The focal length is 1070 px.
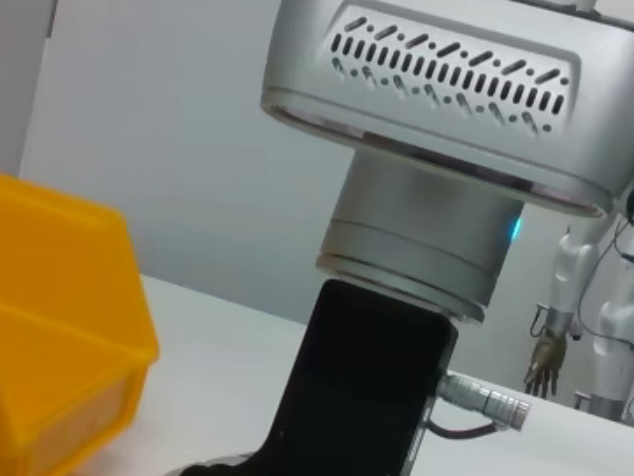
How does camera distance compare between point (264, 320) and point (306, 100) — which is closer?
point (306, 100)

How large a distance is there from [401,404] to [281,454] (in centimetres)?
3.8

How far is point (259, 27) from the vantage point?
88.1cm

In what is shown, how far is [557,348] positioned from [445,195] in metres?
2.215

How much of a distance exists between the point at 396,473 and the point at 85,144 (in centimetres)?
64.7

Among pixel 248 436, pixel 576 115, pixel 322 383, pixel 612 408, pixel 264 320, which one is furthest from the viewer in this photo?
pixel 612 408

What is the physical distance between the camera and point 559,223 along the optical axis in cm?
260.5

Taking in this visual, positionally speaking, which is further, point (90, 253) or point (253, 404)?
point (253, 404)

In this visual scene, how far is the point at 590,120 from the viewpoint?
0.845 ft

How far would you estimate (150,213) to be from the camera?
0.911m

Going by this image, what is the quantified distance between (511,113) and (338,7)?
5.1 centimetres

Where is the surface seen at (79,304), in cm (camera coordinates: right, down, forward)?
(-11.3, 3.2, 50.7)

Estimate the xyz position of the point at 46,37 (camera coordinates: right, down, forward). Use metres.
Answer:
(-0.220, -0.163, 0.870)

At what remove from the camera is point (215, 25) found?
878mm

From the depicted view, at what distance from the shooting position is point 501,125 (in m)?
0.261

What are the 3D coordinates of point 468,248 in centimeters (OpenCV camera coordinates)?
(4.2, 0.3, 30.0)

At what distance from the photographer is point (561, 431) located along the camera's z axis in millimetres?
748

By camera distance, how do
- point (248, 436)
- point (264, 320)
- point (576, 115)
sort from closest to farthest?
point (576, 115)
point (248, 436)
point (264, 320)

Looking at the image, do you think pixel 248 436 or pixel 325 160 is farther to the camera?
pixel 325 160

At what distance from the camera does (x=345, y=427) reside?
12.00 inches

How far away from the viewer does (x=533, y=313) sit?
2.658 metres

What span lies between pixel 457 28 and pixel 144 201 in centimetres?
66.9

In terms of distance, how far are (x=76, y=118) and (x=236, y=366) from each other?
300 millimetres
